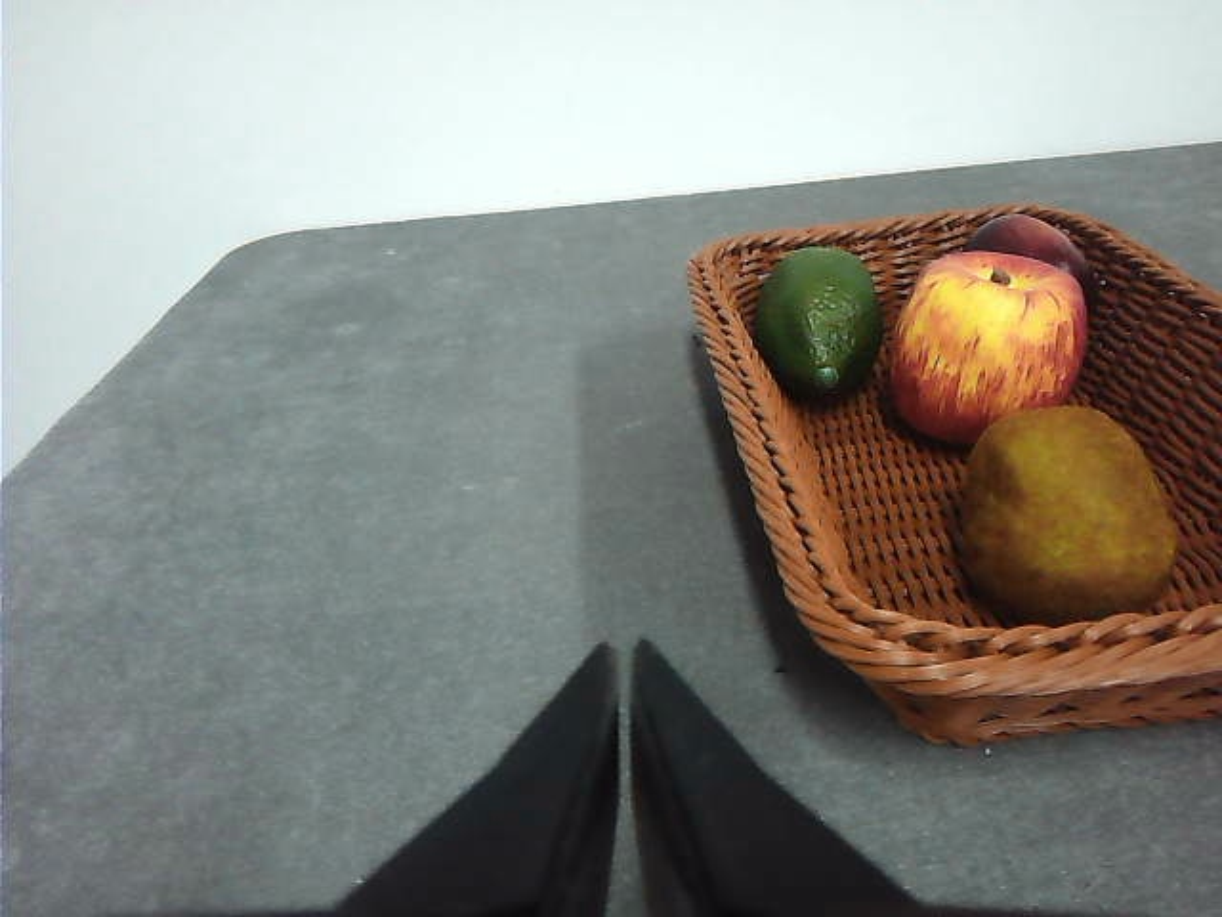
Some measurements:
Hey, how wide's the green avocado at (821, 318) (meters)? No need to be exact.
approximately 0.05m
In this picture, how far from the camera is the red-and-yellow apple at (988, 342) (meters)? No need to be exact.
approximately 0.31m
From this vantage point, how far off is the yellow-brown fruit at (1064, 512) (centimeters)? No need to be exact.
approximately 25cm
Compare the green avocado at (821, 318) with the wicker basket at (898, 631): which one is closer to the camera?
the wicker basket
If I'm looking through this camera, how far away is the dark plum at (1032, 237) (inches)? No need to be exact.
approximately 15in
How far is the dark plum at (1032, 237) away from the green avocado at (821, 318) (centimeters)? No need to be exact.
approximately 10cm
